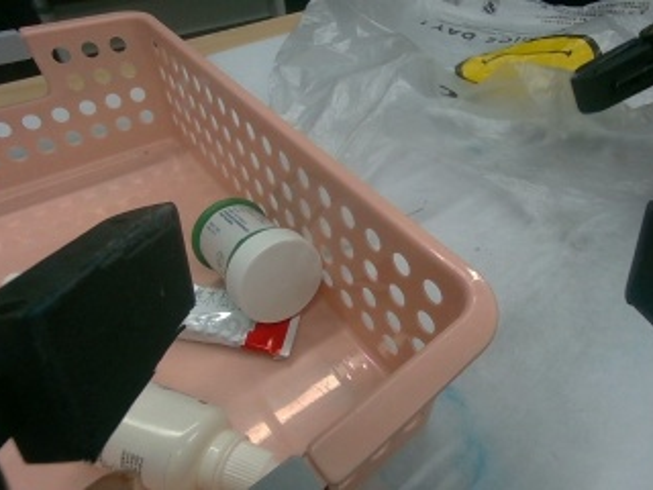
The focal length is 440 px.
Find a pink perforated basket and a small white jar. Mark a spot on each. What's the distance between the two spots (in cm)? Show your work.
Pink perforated basket: at (145, 131), depth ~ 30.0 cm
Small white jar: at (266, 260), depth ~ 17.9 cm
Offset in the image plane ~ 14.3 cm
Depth offset = 30.0 - 17.9 = 12.1 cm
Distance = sqrt(offset in the image plane**2 + depth offset**2) = sqrt(14.3**2 + 12.1**2) = 18.7 cm
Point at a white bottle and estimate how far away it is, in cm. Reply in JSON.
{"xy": [176, 444], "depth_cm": 14.6}
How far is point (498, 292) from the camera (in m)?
0.229
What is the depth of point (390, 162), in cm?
30.3
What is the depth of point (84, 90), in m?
0.266
